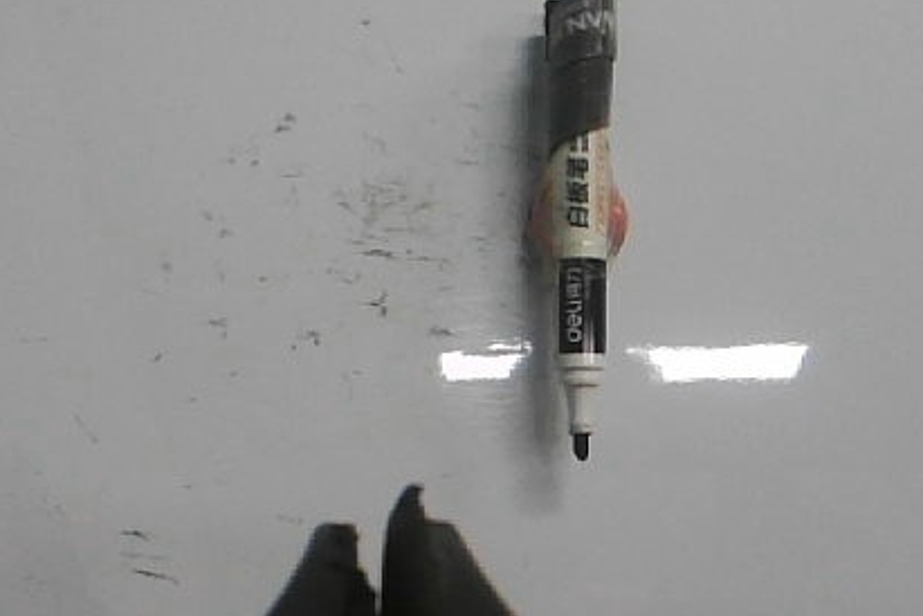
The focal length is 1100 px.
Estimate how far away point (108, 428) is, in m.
0.338
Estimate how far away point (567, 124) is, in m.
0.323
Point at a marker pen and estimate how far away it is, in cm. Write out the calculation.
Pixel: (585, 230)
Opposite edges: (542, 224), (625, 224)
Span in pixels = 625 − 542 = 83 px
Real span ≈ 2.6 cm
Depth = focal length × real span ÷ span in pixels = 1100 × 2.6 ÷ 83 = 34.5 cm
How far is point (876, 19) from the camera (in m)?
0.352
